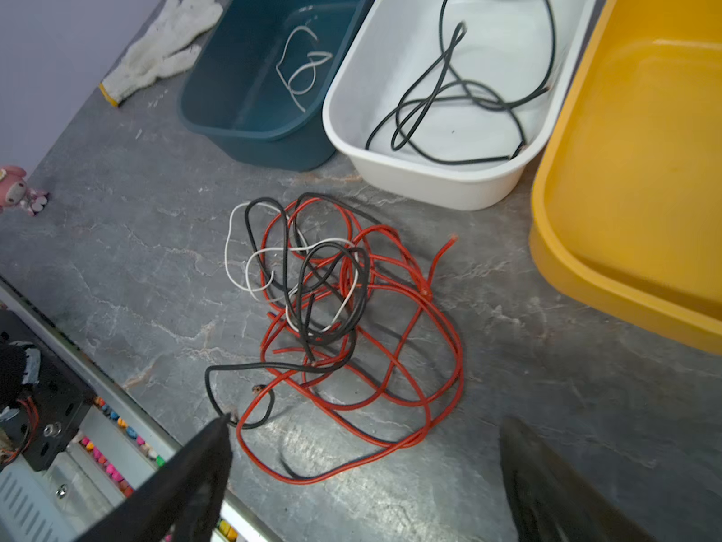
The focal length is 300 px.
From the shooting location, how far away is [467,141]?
0.261m

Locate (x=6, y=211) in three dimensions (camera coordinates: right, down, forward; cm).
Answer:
(-51.1, -8.1, 44.0)

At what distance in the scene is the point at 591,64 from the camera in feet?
0.626

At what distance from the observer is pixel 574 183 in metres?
0.224

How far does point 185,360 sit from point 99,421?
0.099 metres

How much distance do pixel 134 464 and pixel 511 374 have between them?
31.4 cm

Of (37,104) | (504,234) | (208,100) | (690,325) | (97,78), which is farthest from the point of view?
(97,78)

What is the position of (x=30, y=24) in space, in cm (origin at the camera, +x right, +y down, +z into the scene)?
(-48.4, -33.8, 43.8)

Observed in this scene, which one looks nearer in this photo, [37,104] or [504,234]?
[504,234]

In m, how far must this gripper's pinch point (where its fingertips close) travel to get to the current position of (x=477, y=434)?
0.140

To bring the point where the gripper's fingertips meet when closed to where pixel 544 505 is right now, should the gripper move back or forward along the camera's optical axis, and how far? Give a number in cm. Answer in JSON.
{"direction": "back", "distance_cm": 2.3}

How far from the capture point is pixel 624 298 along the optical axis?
145 millimetres

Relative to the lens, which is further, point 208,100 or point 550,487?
point 208,100

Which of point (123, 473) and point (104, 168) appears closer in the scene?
point (123, 473)

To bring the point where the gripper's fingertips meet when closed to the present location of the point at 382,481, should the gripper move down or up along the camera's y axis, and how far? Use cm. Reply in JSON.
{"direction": "down", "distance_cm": 8.5}

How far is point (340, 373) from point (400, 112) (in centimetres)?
23.1

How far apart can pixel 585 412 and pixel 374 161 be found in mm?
201

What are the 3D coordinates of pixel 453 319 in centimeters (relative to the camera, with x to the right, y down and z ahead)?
(6.9, 3.3, 22.6)

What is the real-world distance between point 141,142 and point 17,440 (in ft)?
1.073

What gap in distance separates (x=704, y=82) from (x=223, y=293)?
42.4 cm

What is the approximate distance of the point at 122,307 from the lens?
0.320m

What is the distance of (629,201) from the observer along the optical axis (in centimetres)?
21.2

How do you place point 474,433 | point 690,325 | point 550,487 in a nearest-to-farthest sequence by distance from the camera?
point 550,487 → point 690,325 → point 474,433

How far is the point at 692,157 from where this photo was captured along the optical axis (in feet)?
0.684

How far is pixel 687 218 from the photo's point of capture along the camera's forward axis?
200mm

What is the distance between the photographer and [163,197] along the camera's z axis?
354 mm

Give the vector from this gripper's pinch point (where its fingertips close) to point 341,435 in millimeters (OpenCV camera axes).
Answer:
(-14, 64, 128)
